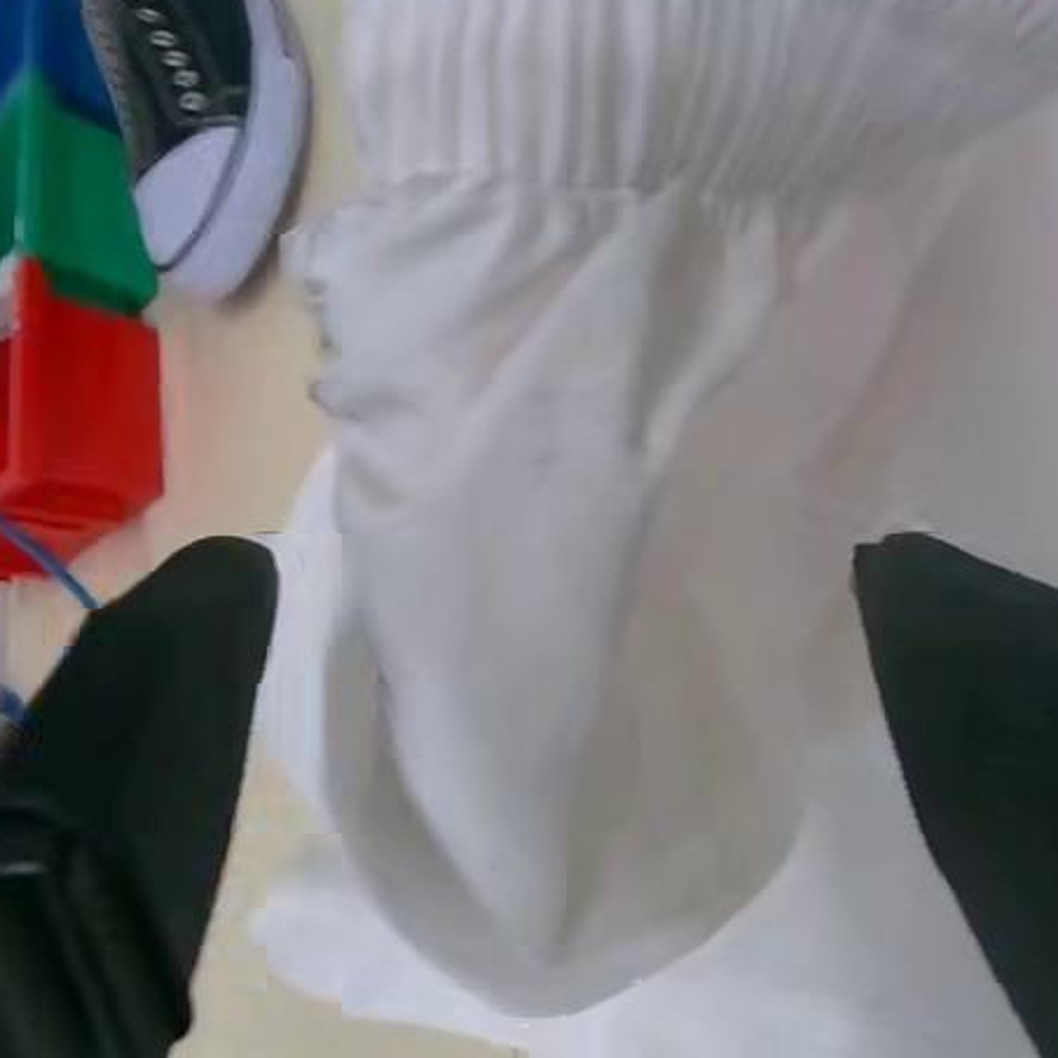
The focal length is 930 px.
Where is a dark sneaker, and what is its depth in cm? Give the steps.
Position in the image: (188, 17)
Edges: (123, 122), (305, 77)
Apparent size = √((305 − 123)² + (122 − 77)²) = 187 px
Real size ≈ 8.6 cm
Distance from the camera = focal length × real size ÷ apparent size = 930 × 8.6 ÷ 187 = 42.8 cm
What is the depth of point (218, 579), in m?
0.089
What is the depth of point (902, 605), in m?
0.089
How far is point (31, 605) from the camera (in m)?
0.554
